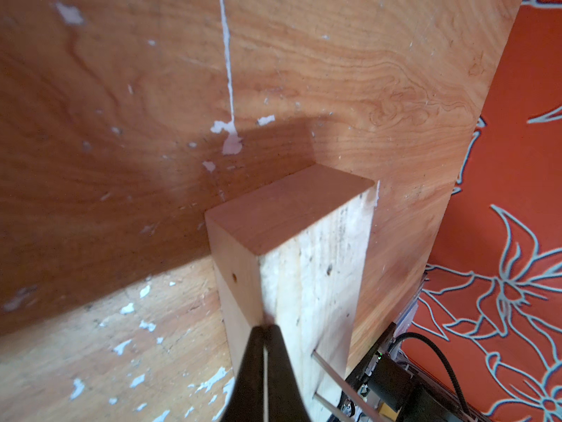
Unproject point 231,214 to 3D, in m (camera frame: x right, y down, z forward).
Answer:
(-0.021, 0.001, 0.099)

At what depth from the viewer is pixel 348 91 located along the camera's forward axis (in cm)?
14.8

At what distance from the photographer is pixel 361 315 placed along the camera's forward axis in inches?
12.96

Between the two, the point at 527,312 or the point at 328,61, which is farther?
the point at 527,312

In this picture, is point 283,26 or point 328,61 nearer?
point 283,26

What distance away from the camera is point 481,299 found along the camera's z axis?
1.950 feet

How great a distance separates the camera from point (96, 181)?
0.069 meters

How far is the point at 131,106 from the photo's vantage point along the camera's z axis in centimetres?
7.0

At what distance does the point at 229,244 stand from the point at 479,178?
0.652 meters

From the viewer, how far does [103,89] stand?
6.4cm

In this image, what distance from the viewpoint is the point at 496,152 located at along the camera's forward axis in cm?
52.3

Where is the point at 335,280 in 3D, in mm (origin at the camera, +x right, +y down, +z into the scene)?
(27, 33, 122)

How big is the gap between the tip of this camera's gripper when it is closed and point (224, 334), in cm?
5.3

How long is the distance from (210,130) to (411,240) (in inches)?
15.19

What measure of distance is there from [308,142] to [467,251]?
637 mm

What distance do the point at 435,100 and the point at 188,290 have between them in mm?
297

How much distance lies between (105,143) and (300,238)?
7.0cm

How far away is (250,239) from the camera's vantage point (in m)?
0.084

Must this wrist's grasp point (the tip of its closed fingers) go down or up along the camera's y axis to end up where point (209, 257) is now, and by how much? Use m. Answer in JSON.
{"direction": "up", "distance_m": 0.027}

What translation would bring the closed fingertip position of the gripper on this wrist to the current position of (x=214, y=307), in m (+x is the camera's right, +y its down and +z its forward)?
(-0.029, 0.000, 0.028)

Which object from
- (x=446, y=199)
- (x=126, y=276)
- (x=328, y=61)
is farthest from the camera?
(x=446, y=199)

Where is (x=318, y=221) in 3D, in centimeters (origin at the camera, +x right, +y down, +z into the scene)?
(1.4, 0.4, 9.3)

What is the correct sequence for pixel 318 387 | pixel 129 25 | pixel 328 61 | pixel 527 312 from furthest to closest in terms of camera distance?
pixel 527 312, pixel 318 387, pixel 328 61, pixel 129 25

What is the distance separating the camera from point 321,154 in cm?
14.9

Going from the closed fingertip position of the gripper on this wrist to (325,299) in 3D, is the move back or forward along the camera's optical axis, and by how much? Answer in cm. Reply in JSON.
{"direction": "forward", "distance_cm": 2.5}

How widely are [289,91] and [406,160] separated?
194 millimetres

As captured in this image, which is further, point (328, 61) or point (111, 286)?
point (328, 61)
